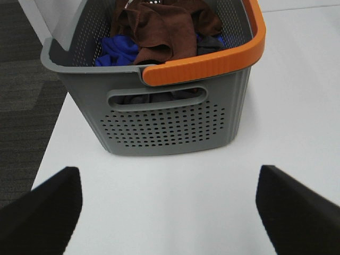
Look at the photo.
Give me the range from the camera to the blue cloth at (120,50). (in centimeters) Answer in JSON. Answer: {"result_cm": 48}
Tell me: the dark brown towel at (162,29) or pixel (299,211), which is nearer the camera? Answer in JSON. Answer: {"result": "pixel (299,211)"}
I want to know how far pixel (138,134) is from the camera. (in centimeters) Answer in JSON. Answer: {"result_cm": 38}
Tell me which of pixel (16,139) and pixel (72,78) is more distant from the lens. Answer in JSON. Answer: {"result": "pixel (16,139)"}
